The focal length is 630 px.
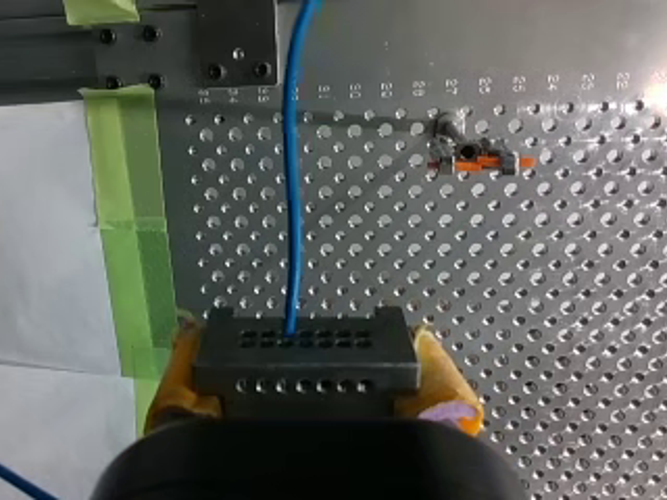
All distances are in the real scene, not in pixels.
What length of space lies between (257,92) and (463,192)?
0.150 meters

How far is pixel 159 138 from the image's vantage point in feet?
1.392

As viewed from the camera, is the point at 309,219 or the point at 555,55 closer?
the point at 555,55

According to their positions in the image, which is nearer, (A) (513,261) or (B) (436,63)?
(B) (436,63)

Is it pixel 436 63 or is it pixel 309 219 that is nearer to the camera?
pixel 436 63

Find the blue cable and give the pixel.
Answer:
(292, 178)

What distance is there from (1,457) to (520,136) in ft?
1.596

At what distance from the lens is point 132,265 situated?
1.478 feet

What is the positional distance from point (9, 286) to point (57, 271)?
0.044m

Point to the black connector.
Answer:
(305, 348)

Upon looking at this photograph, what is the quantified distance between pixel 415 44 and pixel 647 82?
13.9cm

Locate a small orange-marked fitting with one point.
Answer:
(474, 163)

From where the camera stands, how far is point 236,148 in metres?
0.422

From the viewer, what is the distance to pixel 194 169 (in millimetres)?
428

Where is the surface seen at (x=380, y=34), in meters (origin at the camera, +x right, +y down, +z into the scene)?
(0.029, -0.133, 0.395)

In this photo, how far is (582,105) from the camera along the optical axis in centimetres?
39.7

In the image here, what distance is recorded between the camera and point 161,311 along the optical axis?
1.505 feet

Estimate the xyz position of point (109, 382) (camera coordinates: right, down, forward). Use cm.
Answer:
(-17.5, 10.4, 48.0)

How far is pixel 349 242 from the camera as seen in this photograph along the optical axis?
0.432m

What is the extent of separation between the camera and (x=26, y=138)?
1.420 feet
